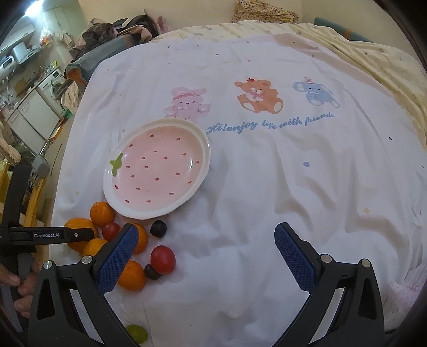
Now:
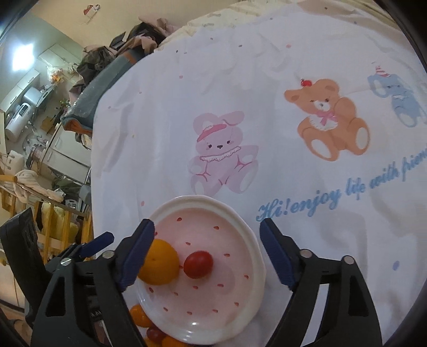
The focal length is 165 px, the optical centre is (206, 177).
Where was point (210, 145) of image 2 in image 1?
[181, 102]
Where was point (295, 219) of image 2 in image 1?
[229, 134]
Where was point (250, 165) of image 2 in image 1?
[205, 112]
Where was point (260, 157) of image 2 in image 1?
[212, 108]
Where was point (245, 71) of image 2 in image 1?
[214, 69]
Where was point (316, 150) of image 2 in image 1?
[246, 107]
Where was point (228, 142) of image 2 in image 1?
[193, 102]
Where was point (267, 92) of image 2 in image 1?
[224, 81]
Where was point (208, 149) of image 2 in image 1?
[179, 103]
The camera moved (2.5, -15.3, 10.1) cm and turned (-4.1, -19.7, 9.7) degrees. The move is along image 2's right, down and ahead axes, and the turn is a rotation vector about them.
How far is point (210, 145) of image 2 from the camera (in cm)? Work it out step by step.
Same point in image 1: (181, 102)
Lens distortion: too large to triangulate
Estimated depth ≈ 25.1 cm
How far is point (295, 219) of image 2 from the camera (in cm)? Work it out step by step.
Same point in image 1: (229, 134)
Lens distortion: too large to triangulate
Estimated depth ≈ 14.8 cm
